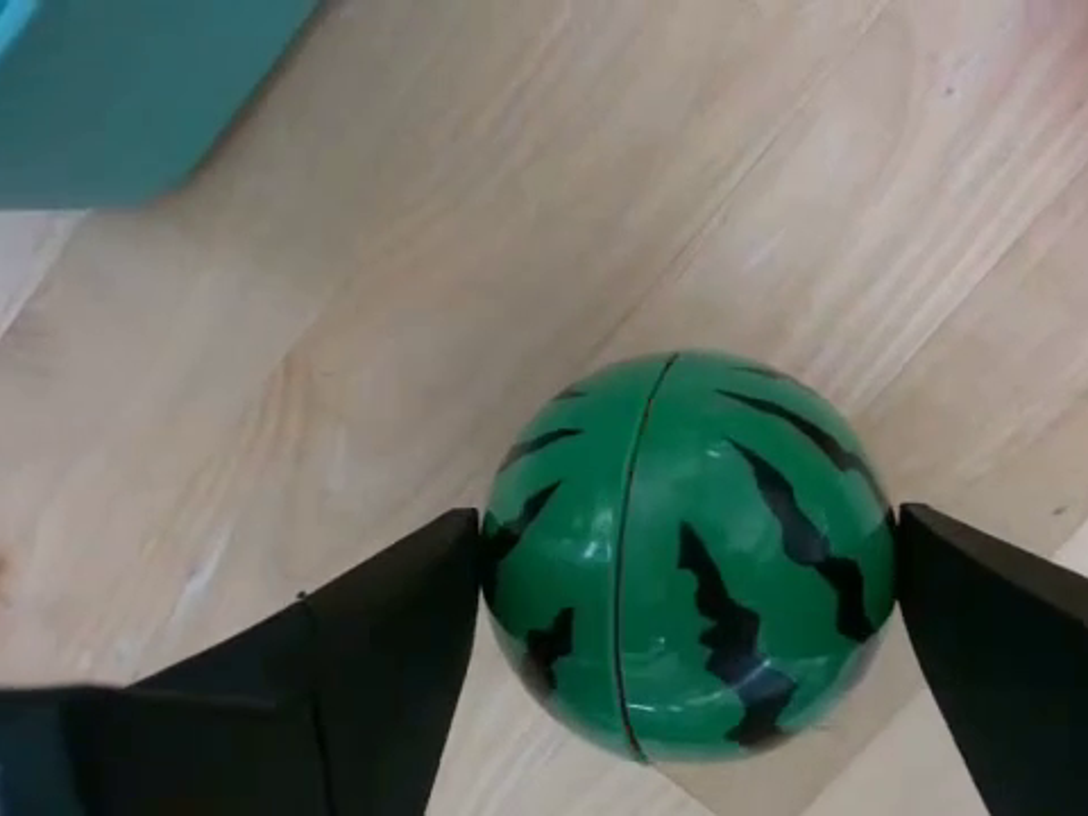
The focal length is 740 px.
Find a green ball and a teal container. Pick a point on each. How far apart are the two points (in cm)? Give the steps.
Green ball: pixel (690, 533), depth ≈ 8.9 cm
Teal container: pixel (64, 100), depth ≈ 9.2 cm
Gap across the image ≈ 9.6 cm
Depth gap = 9.2 - 8.9 = 0.3 cm
Total distance = √(gap across the image² + depth gap²) = √(9.6² + 0.3²) = 9.6 cm
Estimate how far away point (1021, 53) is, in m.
0.135
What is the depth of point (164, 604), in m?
0.152
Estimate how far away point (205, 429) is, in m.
0.147
